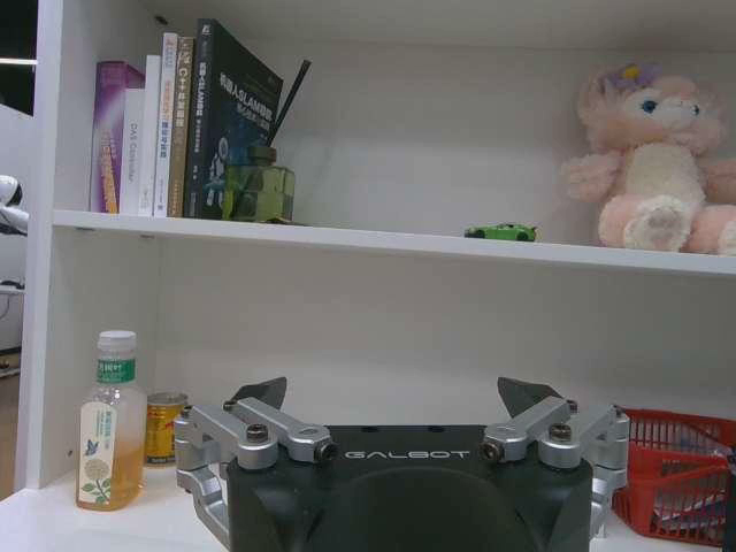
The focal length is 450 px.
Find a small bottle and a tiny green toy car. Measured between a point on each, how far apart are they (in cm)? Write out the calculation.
Small bottle: at (113, 408), depth: about 51.1 cm
Tiny green toy car: at (514, 232), depth: about 52.2 cm
Gap in the image plane: about 50.2 cm
Depth gap = 52.2 - 51.1 = 1.1 cm
Total distance = sqrt(gap in the image plane^2 + depth gap^2) = sqrt(50.2^2 + 1.1^2) = 50.2 cm
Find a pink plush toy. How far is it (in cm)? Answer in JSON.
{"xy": [652, 125], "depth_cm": 58.2}
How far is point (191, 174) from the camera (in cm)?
57.3
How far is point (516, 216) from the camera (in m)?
0.71
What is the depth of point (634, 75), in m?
0.61
